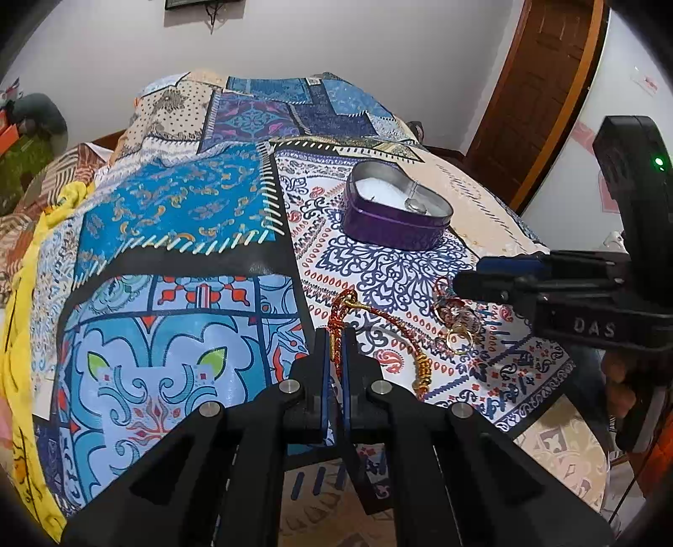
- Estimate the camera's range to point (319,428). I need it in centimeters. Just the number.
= 6.7
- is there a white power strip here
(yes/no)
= no
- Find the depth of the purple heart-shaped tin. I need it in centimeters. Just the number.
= 18.7
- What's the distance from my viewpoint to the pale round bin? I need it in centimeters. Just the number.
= pale round bin not found
